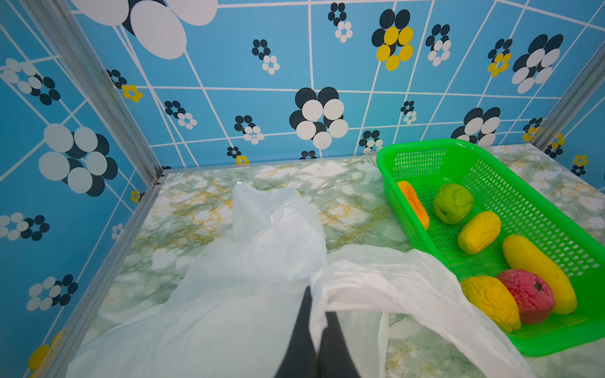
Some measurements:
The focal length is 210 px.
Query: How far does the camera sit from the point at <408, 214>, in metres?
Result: It's about 0.369 metres away.
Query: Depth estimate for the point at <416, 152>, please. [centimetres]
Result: It's 50.7 centimetres away.
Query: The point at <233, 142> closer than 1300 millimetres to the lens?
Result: yep
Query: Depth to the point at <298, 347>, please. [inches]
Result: 2.5 inches, roughly.
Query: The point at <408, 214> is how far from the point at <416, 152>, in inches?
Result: roughly 7.7 inches
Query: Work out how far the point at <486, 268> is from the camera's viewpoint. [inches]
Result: About 15.5 inches from the camera.
